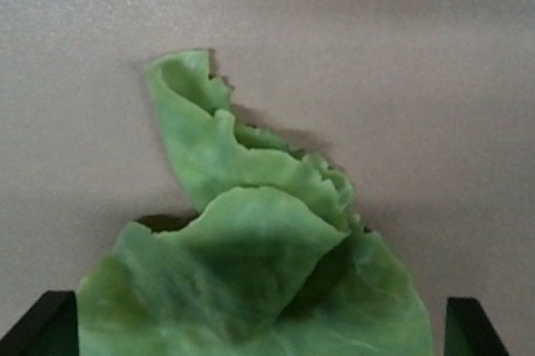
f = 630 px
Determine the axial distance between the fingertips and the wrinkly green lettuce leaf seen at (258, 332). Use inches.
Roughly 0.3 inches.
